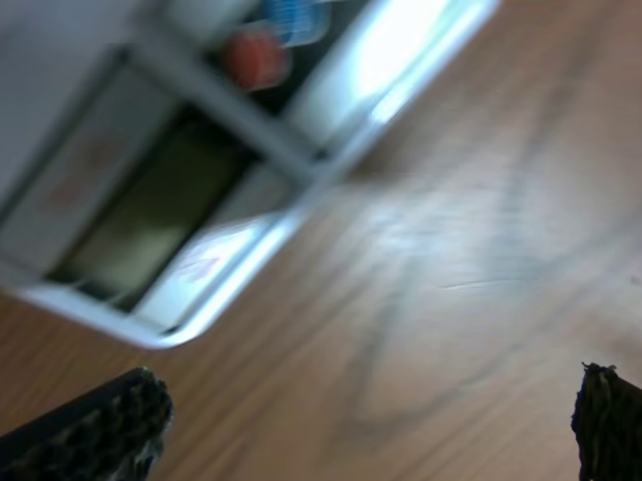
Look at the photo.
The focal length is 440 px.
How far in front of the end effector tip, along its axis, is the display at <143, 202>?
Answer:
3.8 centimetres
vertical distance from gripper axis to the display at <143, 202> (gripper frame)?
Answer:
3.1 centimetres up
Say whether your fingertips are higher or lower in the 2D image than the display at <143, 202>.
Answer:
lower
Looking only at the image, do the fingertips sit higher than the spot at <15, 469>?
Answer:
yes
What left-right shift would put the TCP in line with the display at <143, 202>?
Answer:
6.1 centimetres to the left
